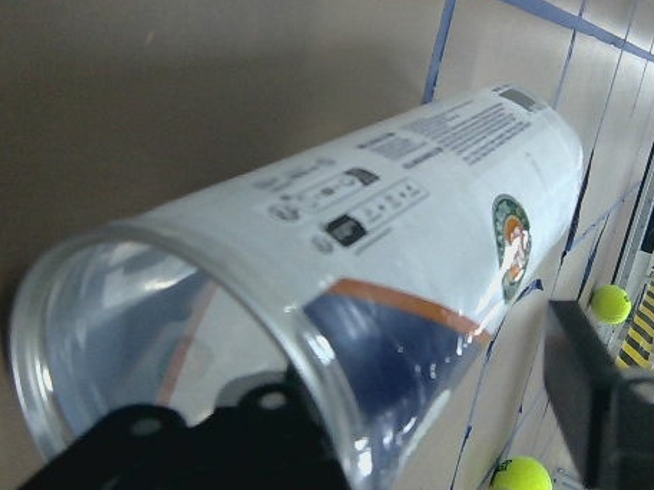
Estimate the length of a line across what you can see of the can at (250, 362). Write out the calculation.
Real size ≈ 14.5 cm
Edge pixels: (36, 443), (549, 250)
Size in the image = sqrt((549 - 36)^2 + (443 - 250)^2) = 548 px
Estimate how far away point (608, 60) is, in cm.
64.3
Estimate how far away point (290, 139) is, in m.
0.208
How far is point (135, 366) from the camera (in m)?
0.163
